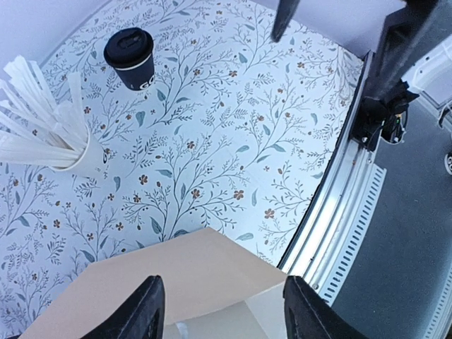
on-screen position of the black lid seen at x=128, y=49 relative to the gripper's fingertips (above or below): Above
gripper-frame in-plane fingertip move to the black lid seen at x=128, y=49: Left 0.158 metres, then up 0.113 metres
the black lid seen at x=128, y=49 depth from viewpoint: 0.341 metres
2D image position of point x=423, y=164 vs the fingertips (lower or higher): Higher
